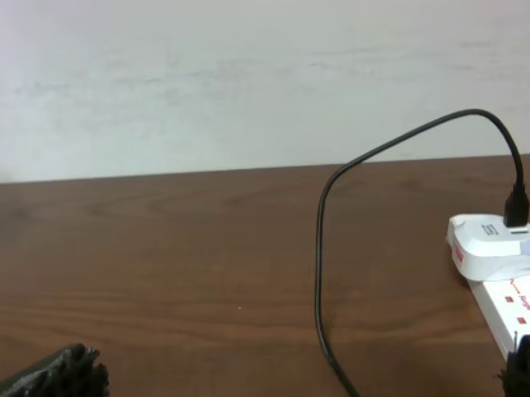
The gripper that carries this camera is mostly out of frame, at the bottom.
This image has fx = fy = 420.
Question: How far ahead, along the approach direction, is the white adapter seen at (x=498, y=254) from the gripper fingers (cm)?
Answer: Approximately 21.1 cm.

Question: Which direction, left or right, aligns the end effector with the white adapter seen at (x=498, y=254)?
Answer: I'm going with right.

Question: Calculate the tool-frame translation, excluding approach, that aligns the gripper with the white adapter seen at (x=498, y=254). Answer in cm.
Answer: The gripper should go 15.6 cm right and 7.9 cm down.

